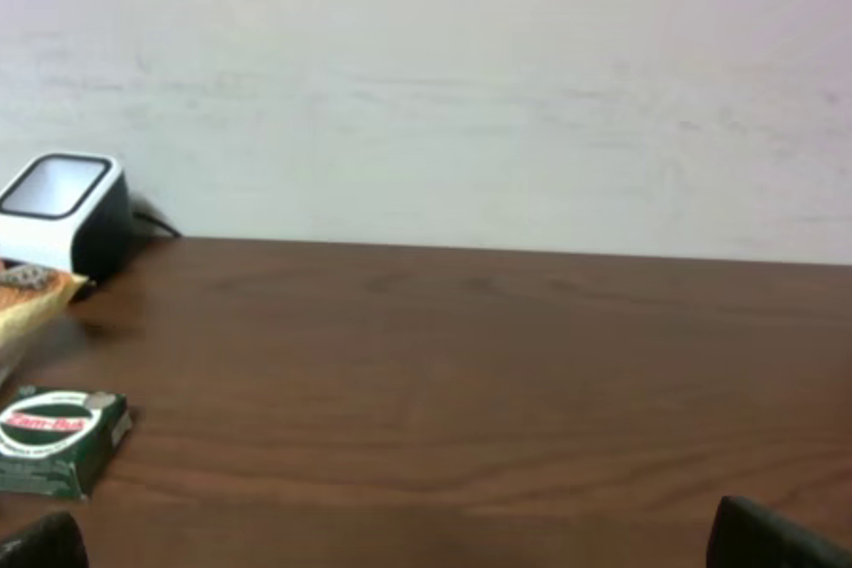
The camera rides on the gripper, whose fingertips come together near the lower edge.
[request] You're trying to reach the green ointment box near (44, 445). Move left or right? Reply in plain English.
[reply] Hmm, left.
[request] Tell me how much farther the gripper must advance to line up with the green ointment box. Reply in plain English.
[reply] About 19.1cm along the axis.
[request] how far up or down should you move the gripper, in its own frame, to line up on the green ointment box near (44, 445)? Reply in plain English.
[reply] It's 11.0cm down in the gripper's frame.
